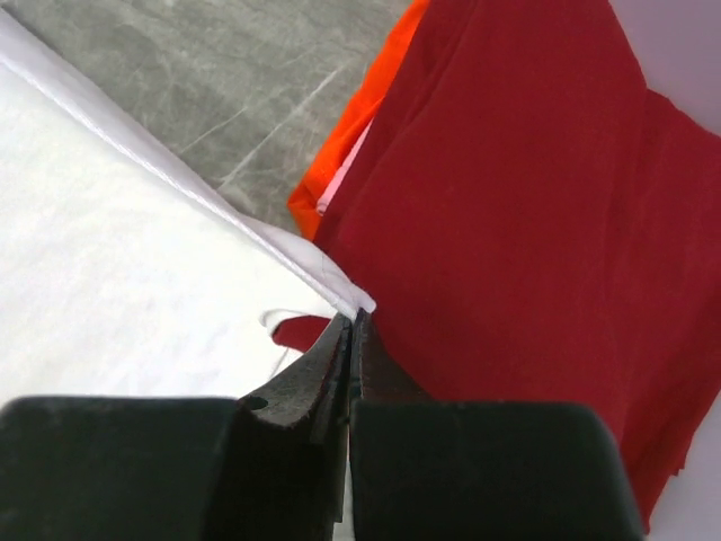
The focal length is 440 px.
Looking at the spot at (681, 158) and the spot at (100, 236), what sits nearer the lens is the spot at (100, 236).
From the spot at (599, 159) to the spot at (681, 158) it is 69 millimeters.
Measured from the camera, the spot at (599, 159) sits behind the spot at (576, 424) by 192 millimeters.
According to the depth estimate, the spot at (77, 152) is 205 millimeters from the camera.
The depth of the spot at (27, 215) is 200 millimeters.
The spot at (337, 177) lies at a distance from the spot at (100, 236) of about 117 millimeters.
